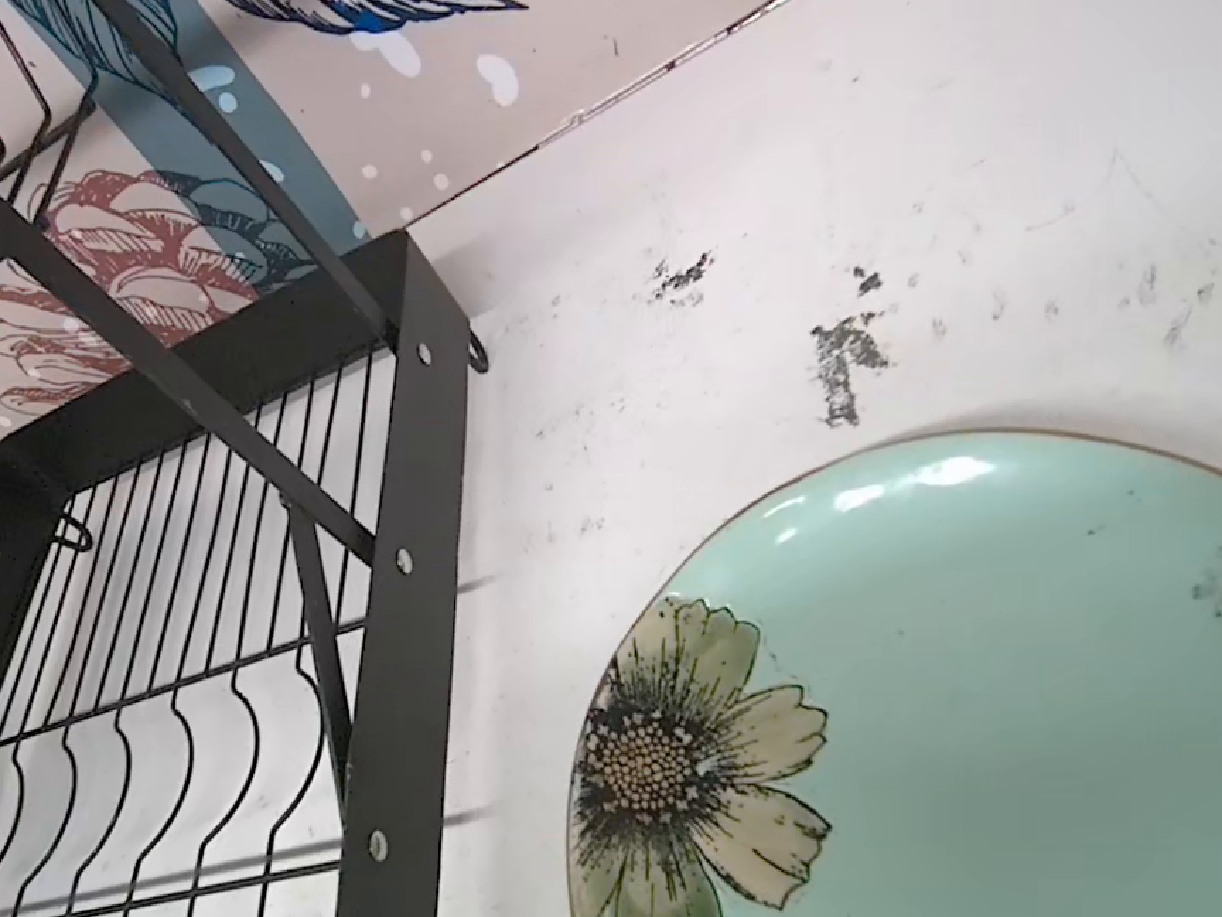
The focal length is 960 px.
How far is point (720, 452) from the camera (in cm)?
35.2
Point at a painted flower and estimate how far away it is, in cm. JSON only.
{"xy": [679, 814], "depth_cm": 27.4}
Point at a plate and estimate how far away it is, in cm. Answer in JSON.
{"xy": [1047, 797], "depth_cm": 23.1}
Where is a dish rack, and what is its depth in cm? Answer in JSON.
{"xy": [160, 743], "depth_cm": 41.9}
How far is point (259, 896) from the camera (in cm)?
35.2
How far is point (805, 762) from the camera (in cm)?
26.4
